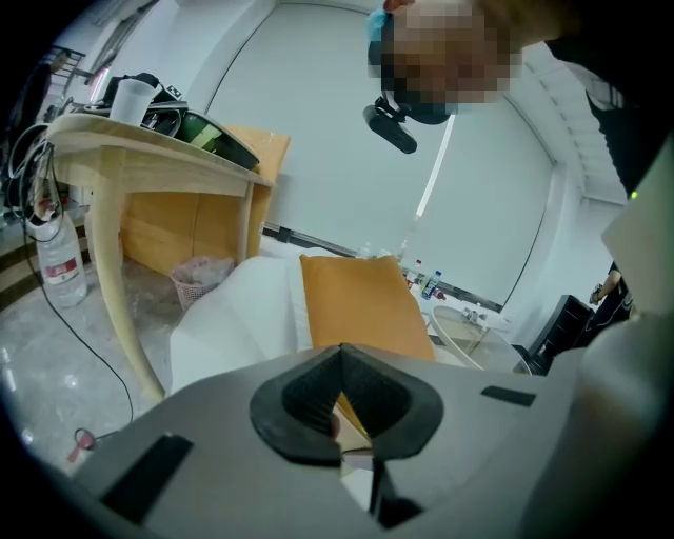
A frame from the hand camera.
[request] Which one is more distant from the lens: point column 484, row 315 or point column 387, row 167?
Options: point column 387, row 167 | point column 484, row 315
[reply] point column 387, row 167
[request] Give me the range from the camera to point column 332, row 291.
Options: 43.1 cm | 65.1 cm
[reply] 43.1 cm
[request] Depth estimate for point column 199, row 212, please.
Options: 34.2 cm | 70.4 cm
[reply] 70.4 cm
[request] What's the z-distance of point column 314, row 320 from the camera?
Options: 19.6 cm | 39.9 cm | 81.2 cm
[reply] 39.9 cm
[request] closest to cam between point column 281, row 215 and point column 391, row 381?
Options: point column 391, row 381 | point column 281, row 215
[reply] point column 391, row 381
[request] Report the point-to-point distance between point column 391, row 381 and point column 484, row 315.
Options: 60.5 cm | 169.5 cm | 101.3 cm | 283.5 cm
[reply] 101.3 cm
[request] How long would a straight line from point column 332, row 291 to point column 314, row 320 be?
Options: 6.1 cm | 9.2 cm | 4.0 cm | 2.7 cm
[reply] 9.2 cm
